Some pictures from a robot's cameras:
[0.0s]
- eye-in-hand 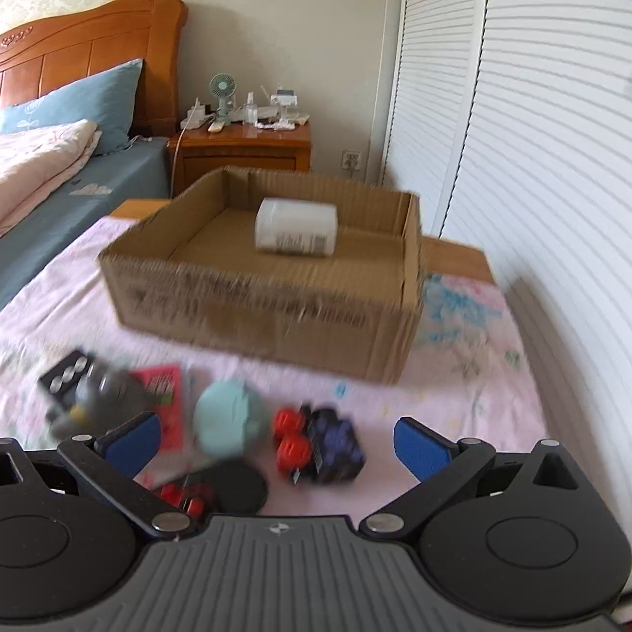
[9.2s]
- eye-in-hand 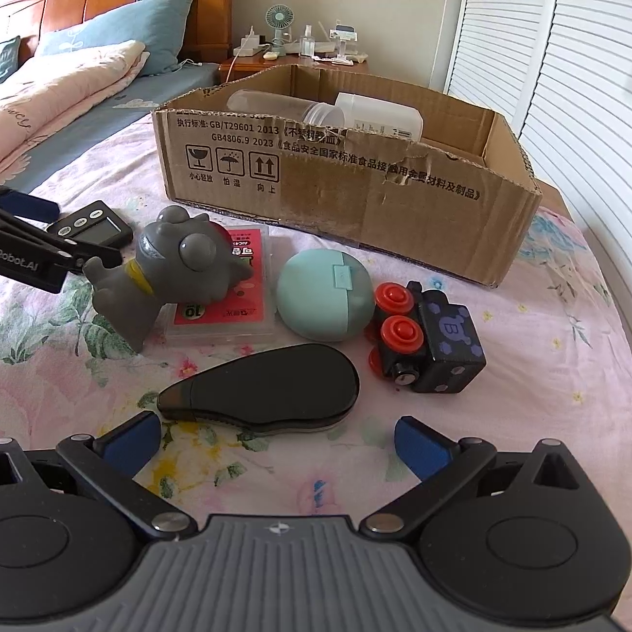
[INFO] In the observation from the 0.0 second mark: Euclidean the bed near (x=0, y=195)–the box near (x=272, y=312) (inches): 32.2
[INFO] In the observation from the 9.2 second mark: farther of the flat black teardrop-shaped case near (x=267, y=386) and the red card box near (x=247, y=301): red card box
